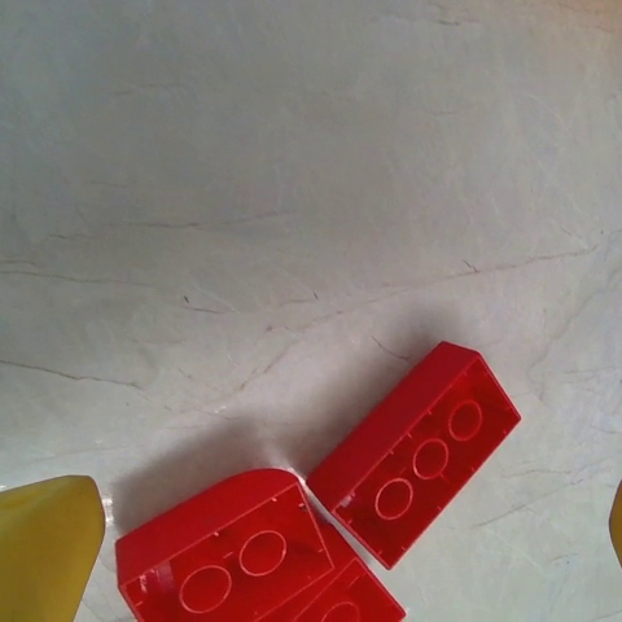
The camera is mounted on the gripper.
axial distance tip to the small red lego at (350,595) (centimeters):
3
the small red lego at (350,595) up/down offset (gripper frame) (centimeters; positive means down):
6
